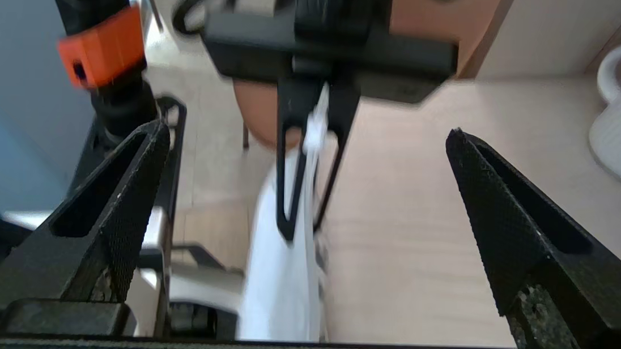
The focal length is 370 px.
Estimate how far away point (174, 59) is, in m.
1.87
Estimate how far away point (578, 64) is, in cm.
40.6
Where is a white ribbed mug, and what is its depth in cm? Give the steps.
Location: (615, 127)
Endpoints: (614, 49), (614, 174)
Size in pixels = 174 - 49 = 125 px
Physical size ≈ 12.1 cm
Distance from the camera = focal length · physical size / size in pixels = 370 · 12.1 / 125 = 35.8 cm
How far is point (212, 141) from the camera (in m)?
1.47
